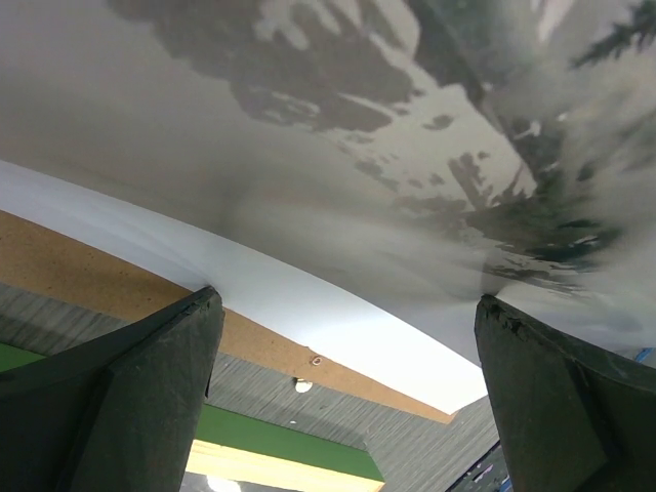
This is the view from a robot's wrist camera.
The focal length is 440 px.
depth check: point (x=651, y=400) vs point (x=424, y=254), which is farther Point (x=424, y=254).
Is it point (x=109, y=362) or point (x=366, y=233) that's farther from the camera? Point (x=366, y=233).
I want to know how far point (x=77, y=367) is from the camera. 8.2 cm.
Straight-line distance, point (x=366, y=233) to point (x=369, y=323)? 5.3 cm.
Quick one: depth of point (x=491, y=429)? 29.4 cm.
How much distance separates the camera from point (x=369, y=323)? 18.3 cm.
